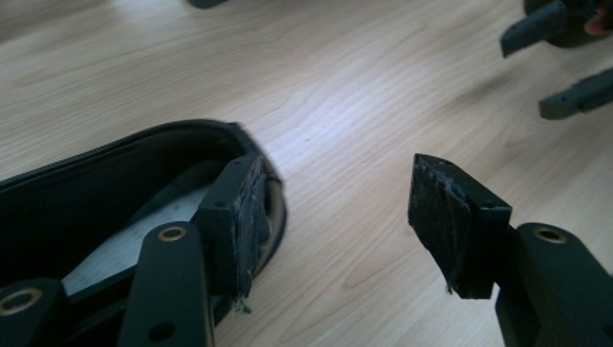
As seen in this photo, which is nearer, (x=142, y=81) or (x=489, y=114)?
(x=142, y=81)

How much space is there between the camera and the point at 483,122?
0.880ft

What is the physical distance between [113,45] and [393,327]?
0.268 m

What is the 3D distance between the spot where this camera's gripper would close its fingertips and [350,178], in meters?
0.116

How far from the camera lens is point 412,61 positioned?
27.1 cm

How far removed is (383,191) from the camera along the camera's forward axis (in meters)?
0.228

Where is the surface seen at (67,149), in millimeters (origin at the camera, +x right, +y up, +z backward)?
(-147, 15, -191)

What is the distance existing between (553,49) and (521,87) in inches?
2.85

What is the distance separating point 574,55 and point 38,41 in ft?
1.541

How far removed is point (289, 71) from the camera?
24.1 cm

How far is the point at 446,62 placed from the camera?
0.279 metres

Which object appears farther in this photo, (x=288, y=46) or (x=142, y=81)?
(x=288, y=46)

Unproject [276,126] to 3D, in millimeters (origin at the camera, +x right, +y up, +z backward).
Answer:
(-21, 34, -225)

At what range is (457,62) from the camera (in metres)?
0.282

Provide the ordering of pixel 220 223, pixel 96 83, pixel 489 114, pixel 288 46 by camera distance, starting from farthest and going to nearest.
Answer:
pixel 489 114, pixel 288 46, pixel 96 83, pixel 220 223

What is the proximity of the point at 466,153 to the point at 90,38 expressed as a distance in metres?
0.292

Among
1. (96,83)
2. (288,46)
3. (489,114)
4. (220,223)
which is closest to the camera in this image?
(220,223)

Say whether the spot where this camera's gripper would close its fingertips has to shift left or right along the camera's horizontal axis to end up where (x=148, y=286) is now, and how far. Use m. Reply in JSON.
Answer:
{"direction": "left", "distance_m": 0.039}

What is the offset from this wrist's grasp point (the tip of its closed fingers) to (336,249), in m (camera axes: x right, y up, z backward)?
(0.010, -0.048, -0.096)

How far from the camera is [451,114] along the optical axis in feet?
0.862

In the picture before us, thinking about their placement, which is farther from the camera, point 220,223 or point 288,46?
point 288,46

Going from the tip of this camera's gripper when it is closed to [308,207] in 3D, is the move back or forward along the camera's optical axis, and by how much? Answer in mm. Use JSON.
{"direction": "forward", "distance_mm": 101}

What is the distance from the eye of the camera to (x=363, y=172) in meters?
0.229

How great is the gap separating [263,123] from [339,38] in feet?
0.340

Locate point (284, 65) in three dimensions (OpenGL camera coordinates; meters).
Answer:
(-0.017, 0.083, -0.242)

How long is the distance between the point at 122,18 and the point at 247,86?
0.102 metres

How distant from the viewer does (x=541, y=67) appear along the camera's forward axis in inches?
12.01
